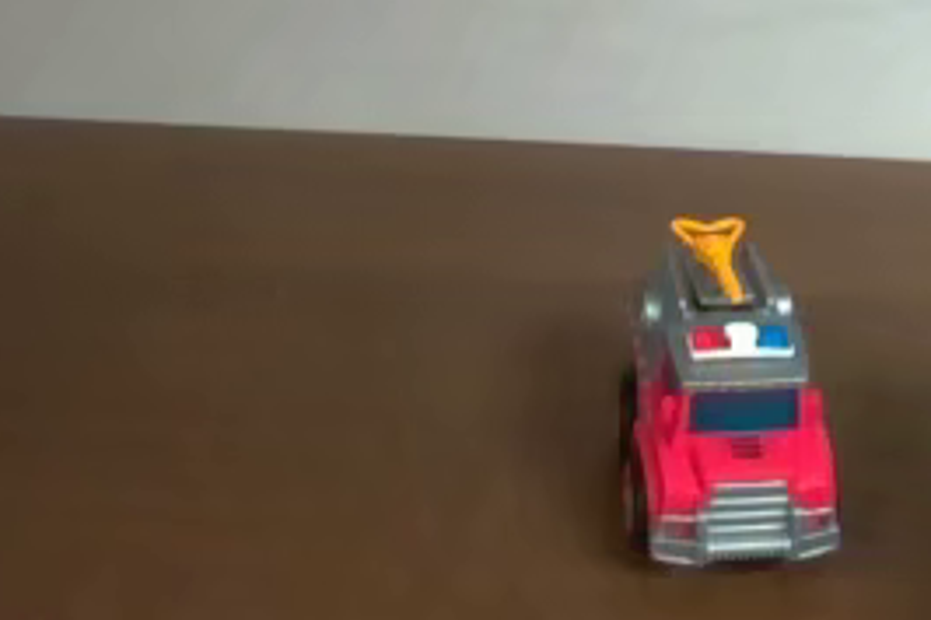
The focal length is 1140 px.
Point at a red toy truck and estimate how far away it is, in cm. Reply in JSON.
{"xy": [733, 474], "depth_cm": 33.4}
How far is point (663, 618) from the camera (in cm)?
32.9
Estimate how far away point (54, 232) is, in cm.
52.9
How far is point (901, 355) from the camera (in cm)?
45.2
